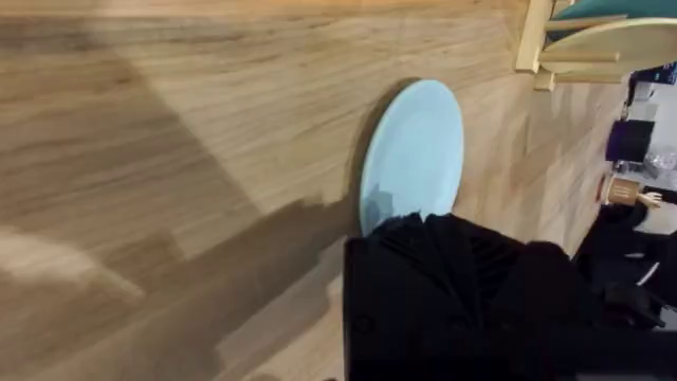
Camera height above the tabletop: 121 mm.
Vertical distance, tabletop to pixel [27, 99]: 0 mm.
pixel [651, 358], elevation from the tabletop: 127 mm.
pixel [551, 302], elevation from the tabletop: 104 mm.
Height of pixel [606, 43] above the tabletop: 63 mm.
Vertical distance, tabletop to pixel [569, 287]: 107 mm.
